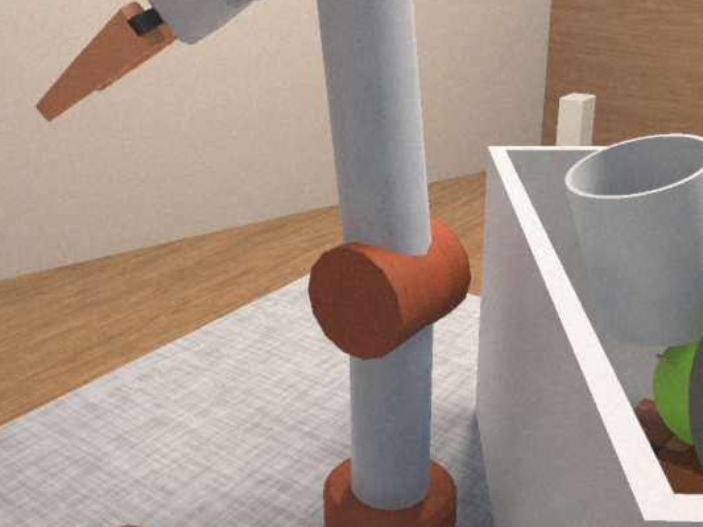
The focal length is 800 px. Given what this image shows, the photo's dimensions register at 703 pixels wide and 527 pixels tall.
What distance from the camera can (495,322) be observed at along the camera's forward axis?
20.83 inches

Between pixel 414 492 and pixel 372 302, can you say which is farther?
pixel 414 492

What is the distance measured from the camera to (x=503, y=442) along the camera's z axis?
487mm

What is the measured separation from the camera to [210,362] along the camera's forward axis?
73.5cm

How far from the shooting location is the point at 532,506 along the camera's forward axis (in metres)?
0.381

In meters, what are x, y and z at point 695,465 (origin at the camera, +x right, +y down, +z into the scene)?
(0.197, 0.116, 0.459)

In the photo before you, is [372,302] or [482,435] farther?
[482,435]

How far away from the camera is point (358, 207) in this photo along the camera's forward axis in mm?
427

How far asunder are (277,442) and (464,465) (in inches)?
5.66

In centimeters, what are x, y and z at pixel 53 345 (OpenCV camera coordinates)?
(-99.2, 27.4, 266.7)

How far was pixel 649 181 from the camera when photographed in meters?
0.492

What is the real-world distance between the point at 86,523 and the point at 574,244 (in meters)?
0.394

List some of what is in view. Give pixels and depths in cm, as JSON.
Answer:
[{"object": "mug", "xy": [656, 239], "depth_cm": 42.6}]

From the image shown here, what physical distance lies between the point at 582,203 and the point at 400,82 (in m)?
0.125

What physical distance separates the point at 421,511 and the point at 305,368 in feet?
0.836

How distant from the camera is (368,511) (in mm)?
491

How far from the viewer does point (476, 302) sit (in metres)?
0.848

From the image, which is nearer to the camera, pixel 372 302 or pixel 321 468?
pixel 372 302
